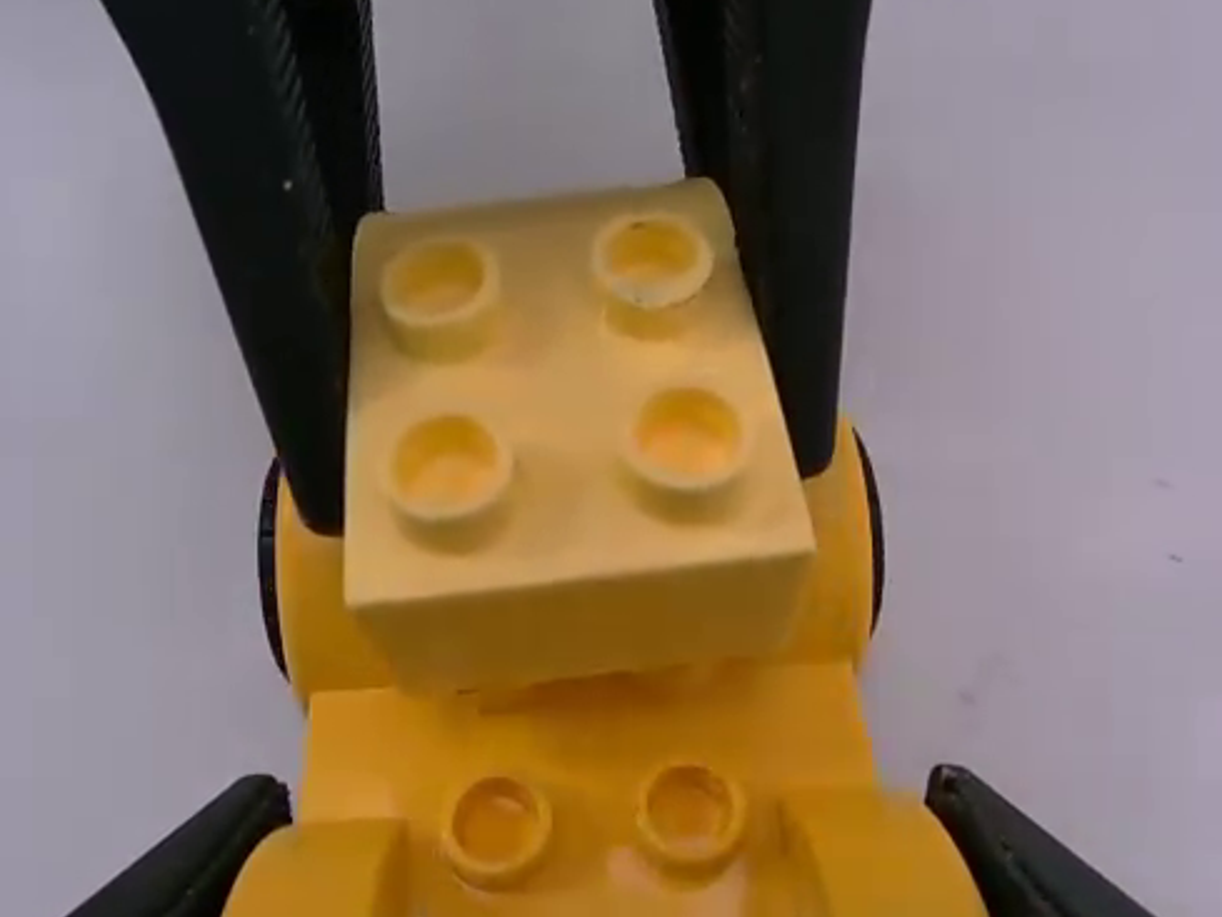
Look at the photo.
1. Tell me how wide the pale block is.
about 3.2 centimetres
